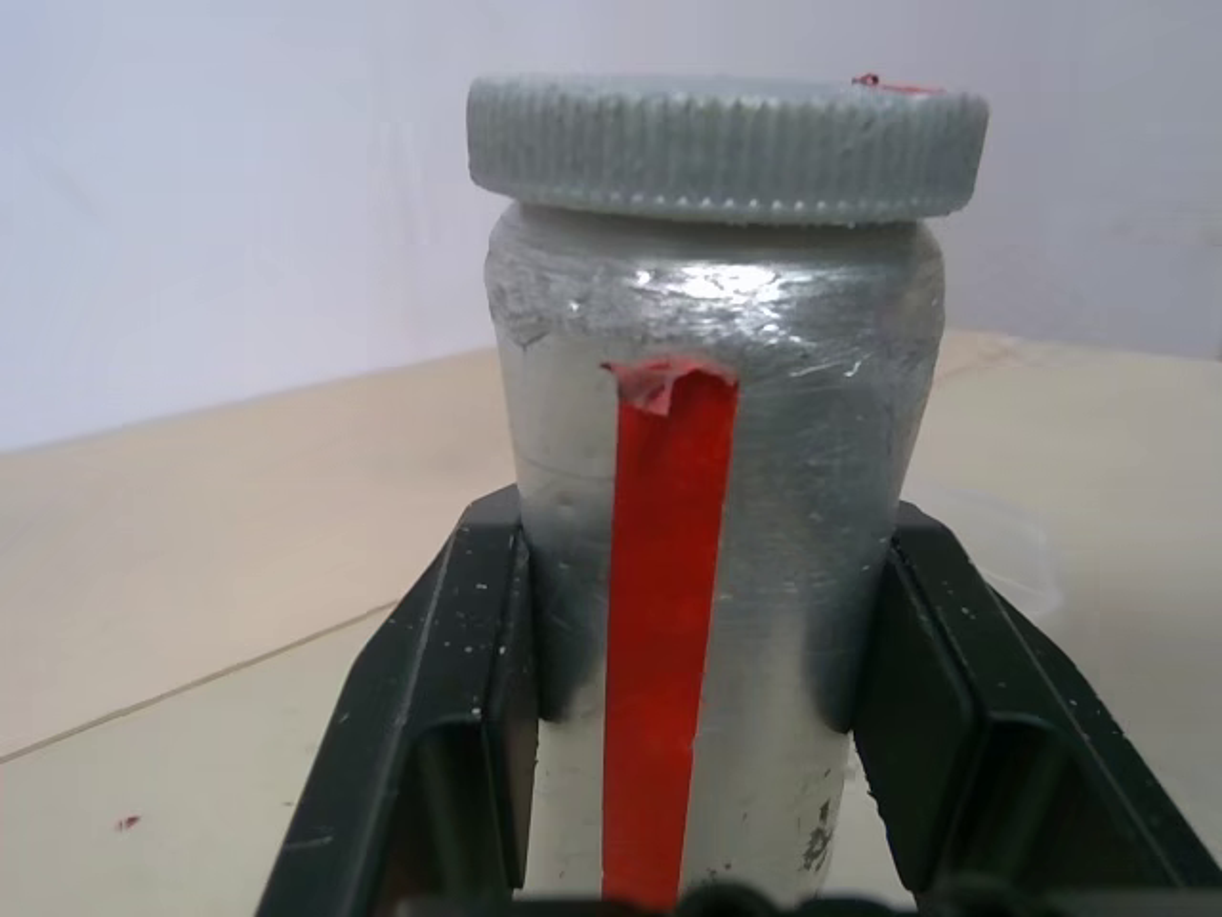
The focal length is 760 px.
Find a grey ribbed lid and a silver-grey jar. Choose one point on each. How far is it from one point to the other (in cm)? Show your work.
Grey ribbed lid: pixel (715, 151), depth ≈ 5.5 cm
Silver-grey jar: pixel (821, 316), depth ≈ 5.9 cm
Gap in the image plane ≈ 1.4 cm
Depth gap = 5.9 - 5.5 = 0.4 cm
Straight-line distance = √(gap in the image plane² + depth gap²) = √(1.4² + 0.4²) = 1.5 cm
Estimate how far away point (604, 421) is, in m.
0.064
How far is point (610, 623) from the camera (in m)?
0.066
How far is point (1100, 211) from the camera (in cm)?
84.1
